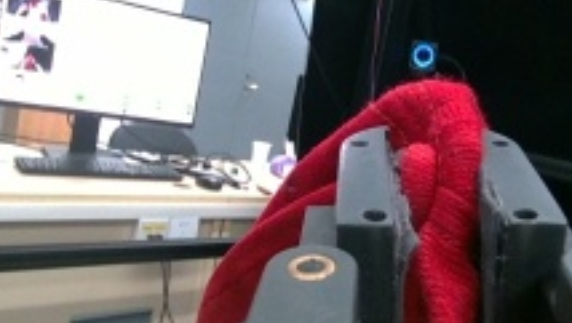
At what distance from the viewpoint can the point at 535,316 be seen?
0.080 meters

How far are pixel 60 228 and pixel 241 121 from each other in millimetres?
3884

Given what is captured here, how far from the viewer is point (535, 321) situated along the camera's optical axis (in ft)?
0.264

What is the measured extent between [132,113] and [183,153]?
0.323 metres

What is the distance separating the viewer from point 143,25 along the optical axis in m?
1.835

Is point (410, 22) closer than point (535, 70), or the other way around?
point (535, 70)

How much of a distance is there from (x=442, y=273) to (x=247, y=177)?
189.7 cm

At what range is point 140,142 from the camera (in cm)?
212.4

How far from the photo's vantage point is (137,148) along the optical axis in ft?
6.920

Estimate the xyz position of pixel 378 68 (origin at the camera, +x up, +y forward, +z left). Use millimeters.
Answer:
(243, 1481, -241)

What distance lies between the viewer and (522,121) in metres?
1.252

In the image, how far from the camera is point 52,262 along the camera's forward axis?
3.779 feet

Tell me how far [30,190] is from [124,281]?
33.1 cm

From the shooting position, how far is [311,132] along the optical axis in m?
1.519

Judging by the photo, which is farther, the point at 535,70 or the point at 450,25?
the point at 450,25

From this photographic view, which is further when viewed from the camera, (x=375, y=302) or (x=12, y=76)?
(x=12, y=76)

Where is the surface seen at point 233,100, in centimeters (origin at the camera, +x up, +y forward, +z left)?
(54.4, 520.8, 44.0)

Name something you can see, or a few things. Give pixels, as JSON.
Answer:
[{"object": "red cloth", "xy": [439, 212]}]
